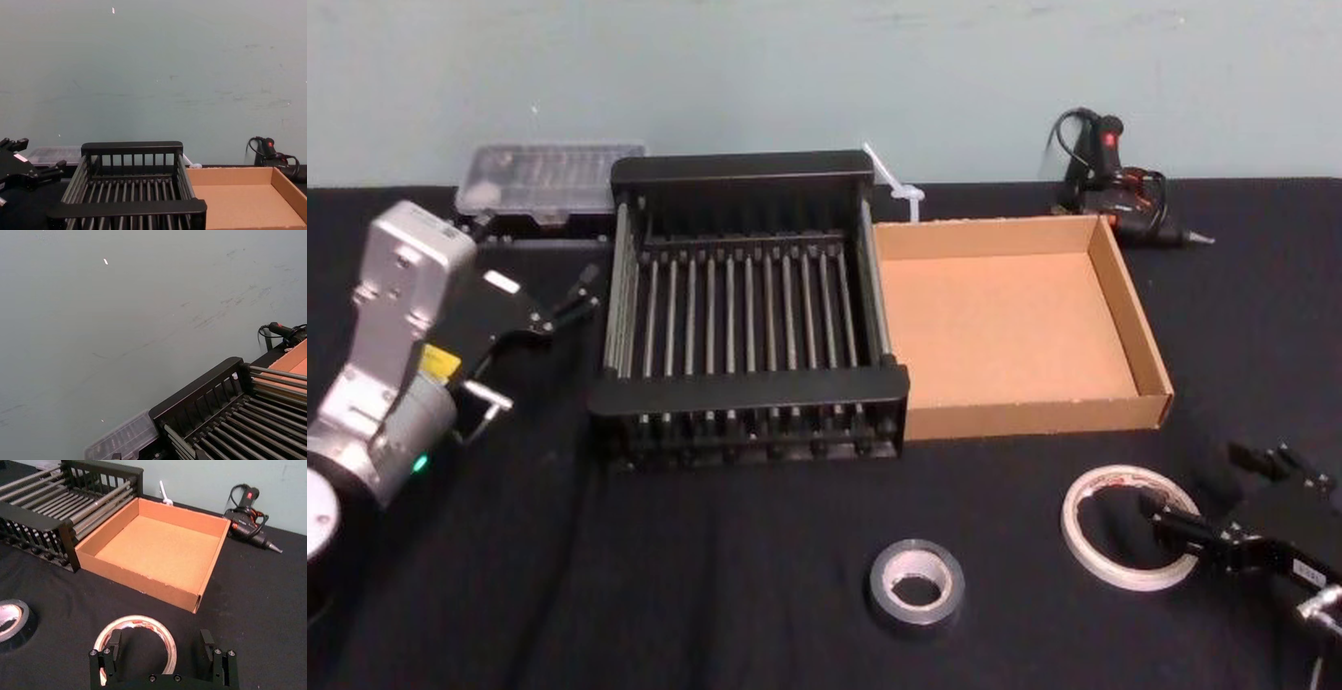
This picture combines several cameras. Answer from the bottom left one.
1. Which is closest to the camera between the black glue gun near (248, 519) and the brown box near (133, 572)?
the brown box
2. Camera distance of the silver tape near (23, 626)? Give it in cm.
21.8 centimetres
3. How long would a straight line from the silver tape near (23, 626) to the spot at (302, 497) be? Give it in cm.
50.4 centimetres
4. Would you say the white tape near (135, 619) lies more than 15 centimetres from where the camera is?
yes
